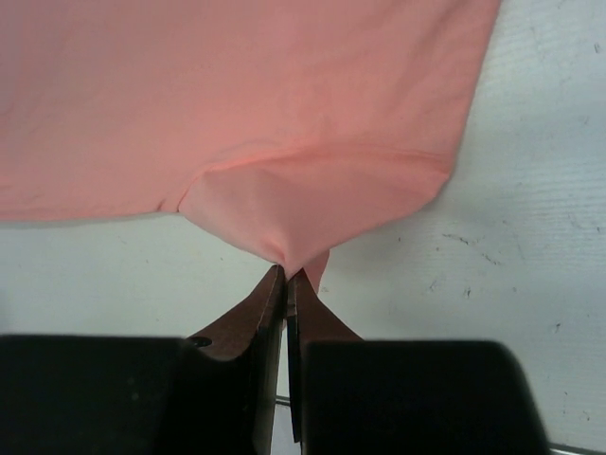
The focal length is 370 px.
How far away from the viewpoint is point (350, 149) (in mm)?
231

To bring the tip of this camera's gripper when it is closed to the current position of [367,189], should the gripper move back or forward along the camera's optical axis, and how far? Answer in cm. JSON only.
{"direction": "forward", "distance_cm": 7.3}

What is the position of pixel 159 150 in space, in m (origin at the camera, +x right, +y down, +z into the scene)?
(-0.122, -0.070, 0.313)

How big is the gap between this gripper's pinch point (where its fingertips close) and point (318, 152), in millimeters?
116

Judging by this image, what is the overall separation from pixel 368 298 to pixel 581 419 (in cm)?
14.6

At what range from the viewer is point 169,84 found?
0.941 ft

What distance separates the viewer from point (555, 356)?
22.0 cm

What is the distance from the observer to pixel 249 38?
245mm

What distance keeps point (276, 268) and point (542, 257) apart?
0.16m

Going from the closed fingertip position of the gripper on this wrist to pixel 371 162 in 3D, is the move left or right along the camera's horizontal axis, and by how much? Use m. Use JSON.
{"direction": "right", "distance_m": 0.048}

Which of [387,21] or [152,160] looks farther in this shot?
[152,160]

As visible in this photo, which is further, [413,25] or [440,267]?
[440,267]

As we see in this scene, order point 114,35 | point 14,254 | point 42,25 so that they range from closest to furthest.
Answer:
point 114,35 < point 42,25 < point 14,254

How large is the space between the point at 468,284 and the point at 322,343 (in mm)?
223

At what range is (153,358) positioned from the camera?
0.03m

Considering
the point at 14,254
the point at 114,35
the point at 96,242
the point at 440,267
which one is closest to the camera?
the point at 440,267

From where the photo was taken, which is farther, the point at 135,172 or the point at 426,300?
the point at 135,172

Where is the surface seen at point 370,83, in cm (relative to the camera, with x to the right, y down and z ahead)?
(4.0, -8.9, 22.0)

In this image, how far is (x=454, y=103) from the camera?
0.20m

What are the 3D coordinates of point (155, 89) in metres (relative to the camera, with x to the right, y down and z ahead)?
(-0.118, -0.115, 0.294)

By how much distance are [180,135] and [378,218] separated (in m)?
0.18

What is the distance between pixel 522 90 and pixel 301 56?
128 millimetres

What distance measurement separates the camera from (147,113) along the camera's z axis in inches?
12.06

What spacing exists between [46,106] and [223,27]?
0.23 metres

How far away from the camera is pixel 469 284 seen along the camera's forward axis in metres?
0.23

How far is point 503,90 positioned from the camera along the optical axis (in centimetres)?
19.2

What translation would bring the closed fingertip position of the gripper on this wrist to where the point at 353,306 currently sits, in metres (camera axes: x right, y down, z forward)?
(0.043, 0.038, 0.124)
